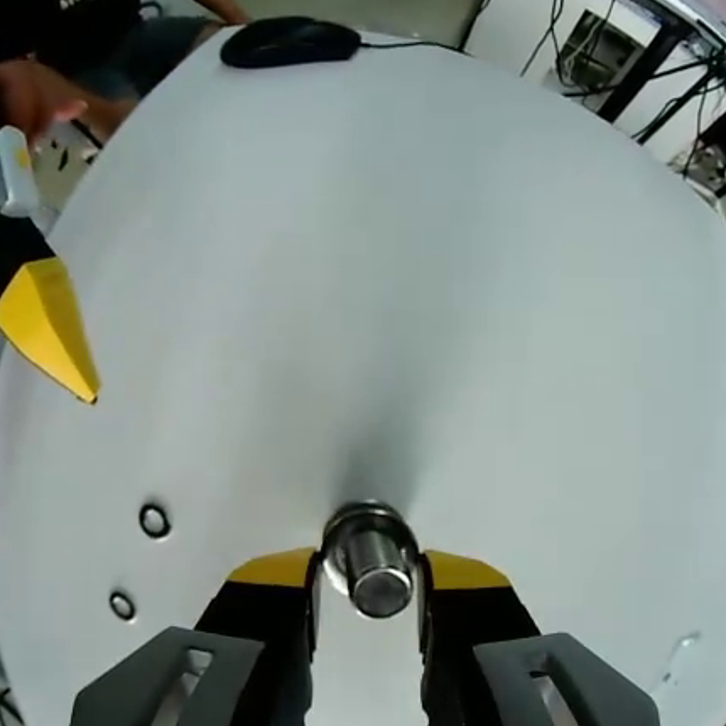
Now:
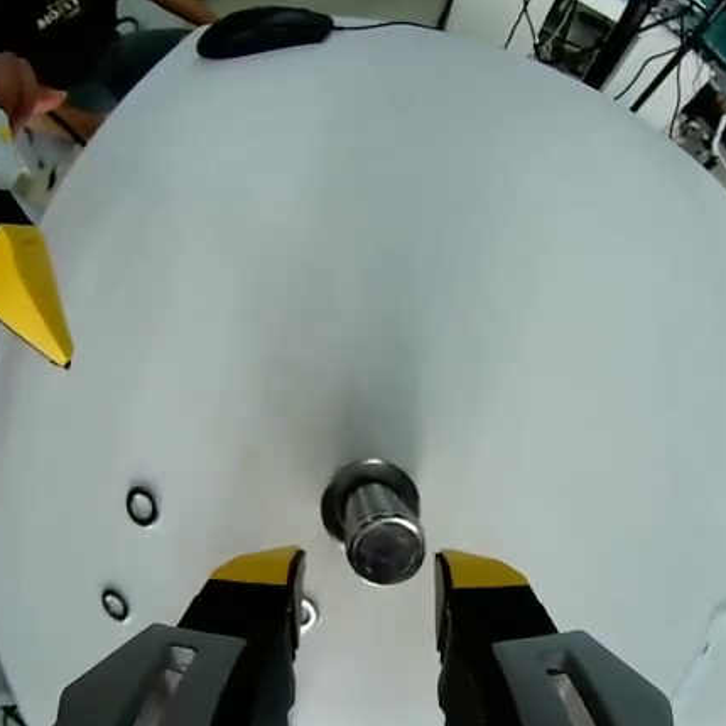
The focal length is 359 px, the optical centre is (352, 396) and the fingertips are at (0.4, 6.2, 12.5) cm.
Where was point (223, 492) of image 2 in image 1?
[232, 512]
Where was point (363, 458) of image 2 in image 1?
[364, 498]
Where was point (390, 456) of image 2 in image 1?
[389, 496]
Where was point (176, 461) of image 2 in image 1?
[188, 483]
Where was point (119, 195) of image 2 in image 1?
[135, 211]
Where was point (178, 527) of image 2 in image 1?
[188, 539]
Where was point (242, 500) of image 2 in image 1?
[249, 519]
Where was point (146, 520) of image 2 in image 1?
[157, 533]
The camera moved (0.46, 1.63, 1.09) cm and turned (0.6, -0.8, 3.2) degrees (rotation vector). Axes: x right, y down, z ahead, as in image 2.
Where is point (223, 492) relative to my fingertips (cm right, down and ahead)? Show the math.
In image 1: (232, 512)
Lens distortion: too large to triangulate
Depth ≈ 13.7 cm
Right of the camera ≈ -5.3 cm
Down from the camera ≈ 3.9 cm
From the fingertips = (right, down, depth) - fingertips = (-5.3, 3.9, 13.7) - (0.4, 6.2, 12.5) = (-5.7, -2.3, 1.2) cm
Between the fingers? no
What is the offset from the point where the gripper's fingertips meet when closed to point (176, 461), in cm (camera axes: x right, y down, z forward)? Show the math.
In image 1: (188, 483)
Lens distortion: too large to triangulate
Depth ≈ 13.8 cm
Right of the camera ≈ -7.5 cm
Down from the camera ≈ 2.8 cm
From the fingertips = (right, down, depth) - fingertips = (-7.5, 2.8, 13.8) - (0.4, 6.2, 12.5) = (-7.9, -3.4, 1.3) cm
Between the fingers? no
